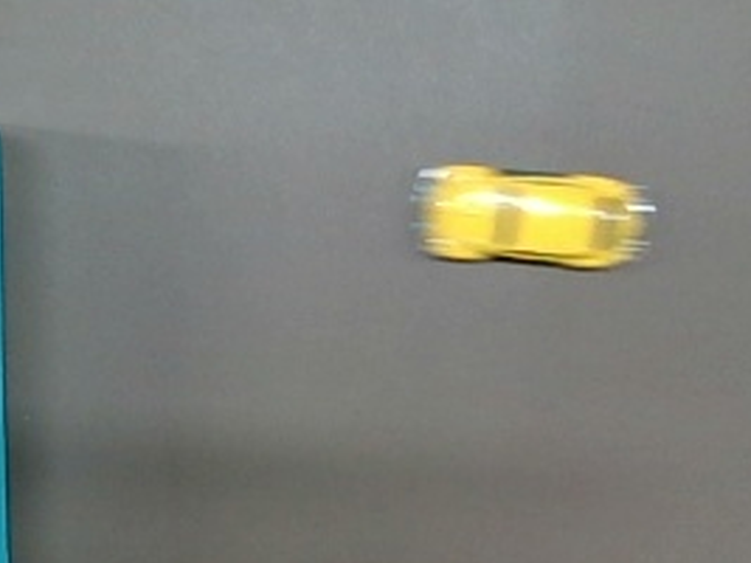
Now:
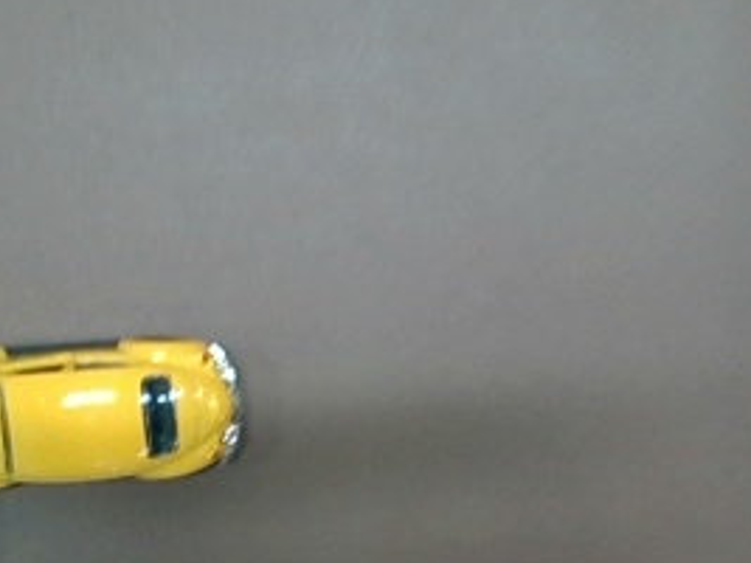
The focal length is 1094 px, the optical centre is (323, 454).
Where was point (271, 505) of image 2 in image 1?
[235, 268]
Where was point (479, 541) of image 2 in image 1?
[368, 312]
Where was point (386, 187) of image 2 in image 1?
[337, 67]
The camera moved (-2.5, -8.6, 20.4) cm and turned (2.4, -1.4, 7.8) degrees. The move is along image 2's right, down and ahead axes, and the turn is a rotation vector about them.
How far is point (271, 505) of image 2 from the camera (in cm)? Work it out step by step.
Match in image 1: (235, 268)
Lens distortion: small
With the camera's turn undone = (235, 268) rotated by (-2.4, 1.4, -7.8) degrees = (241, 327)
Shift in y = 327 - 505 = -178 px
Pixels from centre = 327 - 454 = -127 px
Depth = (focal length · move down - pixels from centre · move ahead) / shift = (1094 · (-8.6) - (-127) · 20.4) / (-178) = (-9408.4 - (-2590.8)) / (-178) = -6817.6 / (-178) = 38.3 cm
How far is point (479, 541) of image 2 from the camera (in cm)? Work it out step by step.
Match in image 1: (368, 312)
Lens distortion: small
With the camera's turn undone = (368, 312) rotated by (-2.4, 1.4, -7.8) degrees = (378, 352)
Shift in y = 352 - 541 = -189 px
Pixels from centre = 352 - 454 = -102 px
Depth = (focal length · move down - pixels from centre · move ahead) / shift = (1094 · (-8.6) - (-102) · 20.4) / (-189) = (-9408.4 - (-2080.8)) / (-189) = -7327.6 / (-189) = 38.8 cm
